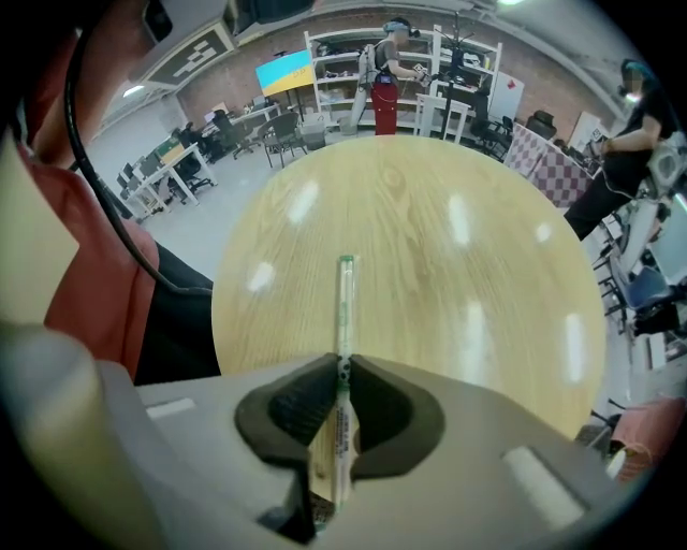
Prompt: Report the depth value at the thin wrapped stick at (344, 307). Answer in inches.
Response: about 5.1 in

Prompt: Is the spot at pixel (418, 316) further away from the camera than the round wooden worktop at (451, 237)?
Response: no

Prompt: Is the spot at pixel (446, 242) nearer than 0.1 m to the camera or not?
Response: no

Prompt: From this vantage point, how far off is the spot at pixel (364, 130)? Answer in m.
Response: about 2.358 m

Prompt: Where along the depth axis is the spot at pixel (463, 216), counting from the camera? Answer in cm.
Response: about 16.9 cm

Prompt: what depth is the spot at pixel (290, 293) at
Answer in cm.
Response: about 14.1 cm

